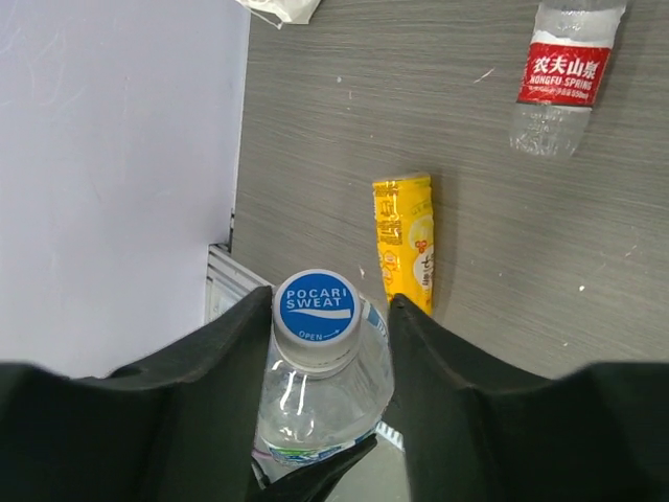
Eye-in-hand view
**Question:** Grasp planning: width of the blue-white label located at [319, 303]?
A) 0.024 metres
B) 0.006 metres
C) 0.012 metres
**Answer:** A

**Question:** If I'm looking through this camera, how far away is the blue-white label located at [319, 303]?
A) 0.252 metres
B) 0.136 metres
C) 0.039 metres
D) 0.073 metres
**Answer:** B

